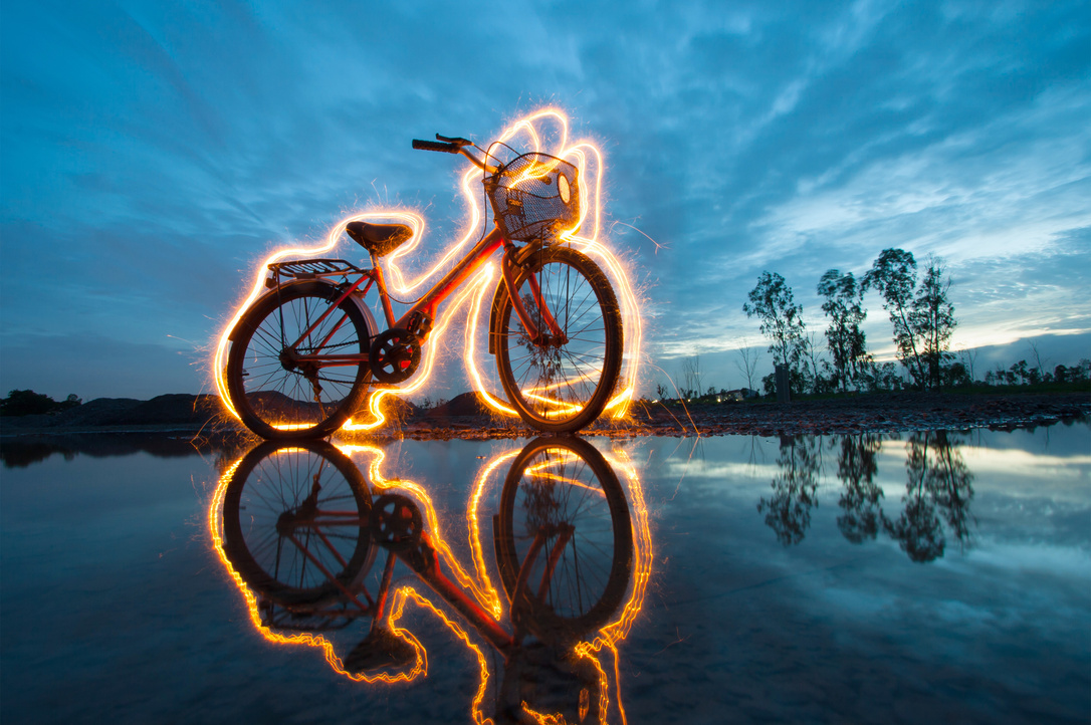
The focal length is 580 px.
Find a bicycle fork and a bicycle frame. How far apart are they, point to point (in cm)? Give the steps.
Bicycle fork: pixel (537, 300), depth ≈ 216.8 cm
Bicycle frame: pixel (435, 299), depth ≈ 243.7 cm
Gap across the image ≈ 43.4 cm
Depth gap = 243.7 - 216.8 = 26.9 cm
Straight-line distance = sqrt(gap across the image^2 + depth gap^2) = sqrt(43.4^2 + 26.9^2) = 51.1 cm
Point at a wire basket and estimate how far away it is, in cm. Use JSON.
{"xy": [534, 196], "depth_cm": 205.3}
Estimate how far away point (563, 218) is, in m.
2.061
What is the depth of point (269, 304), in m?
2.385
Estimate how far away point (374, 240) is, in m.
2.380
